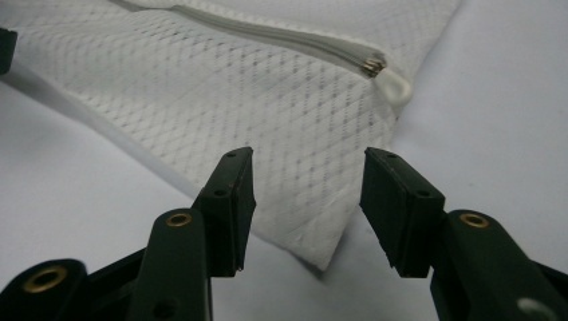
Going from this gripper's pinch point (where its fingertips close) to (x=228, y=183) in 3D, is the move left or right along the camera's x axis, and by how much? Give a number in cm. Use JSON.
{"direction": "left", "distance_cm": 2.3}

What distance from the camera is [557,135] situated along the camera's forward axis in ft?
0.470

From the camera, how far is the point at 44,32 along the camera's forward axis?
0.570ft

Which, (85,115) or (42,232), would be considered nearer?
(42,232)

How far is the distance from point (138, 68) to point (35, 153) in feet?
0.219

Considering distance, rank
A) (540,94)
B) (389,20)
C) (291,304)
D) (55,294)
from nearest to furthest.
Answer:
(55,294) < (291,304) < (540,94) < (389,20)

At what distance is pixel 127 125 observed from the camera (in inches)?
5.86

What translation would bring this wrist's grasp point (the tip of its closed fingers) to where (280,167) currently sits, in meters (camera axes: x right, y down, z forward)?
(-0.010, -0.004, 0.002)

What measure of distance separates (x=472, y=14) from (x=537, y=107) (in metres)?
0.078

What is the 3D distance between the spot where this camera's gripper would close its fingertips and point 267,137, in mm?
24

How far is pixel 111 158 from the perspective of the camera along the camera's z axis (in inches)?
5.66

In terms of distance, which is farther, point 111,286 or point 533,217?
point 533,217

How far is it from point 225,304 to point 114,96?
0.398ft

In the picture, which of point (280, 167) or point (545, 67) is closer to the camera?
point (280, 167)

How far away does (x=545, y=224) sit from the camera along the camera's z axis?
4.82 inches

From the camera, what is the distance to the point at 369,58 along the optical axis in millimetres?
111

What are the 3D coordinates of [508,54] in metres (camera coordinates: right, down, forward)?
(0.133, -0.063, 0.171)

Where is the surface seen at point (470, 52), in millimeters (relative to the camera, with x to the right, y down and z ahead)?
(112, -64, 172)

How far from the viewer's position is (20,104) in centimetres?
16.1

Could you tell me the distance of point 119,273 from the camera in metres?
0.063

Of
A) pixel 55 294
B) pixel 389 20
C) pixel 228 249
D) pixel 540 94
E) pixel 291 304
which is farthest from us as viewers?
pixel 389 20

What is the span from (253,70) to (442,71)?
0.363 ft

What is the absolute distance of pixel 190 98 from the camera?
5.73 inches

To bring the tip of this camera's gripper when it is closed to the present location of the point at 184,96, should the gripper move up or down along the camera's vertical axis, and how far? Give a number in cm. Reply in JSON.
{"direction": "up", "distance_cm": 3.9}

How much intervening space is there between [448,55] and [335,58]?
9.6 cm

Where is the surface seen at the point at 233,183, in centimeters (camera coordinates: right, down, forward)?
(-1.3, 0.6, 7.6)

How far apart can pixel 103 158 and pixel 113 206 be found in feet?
0.091
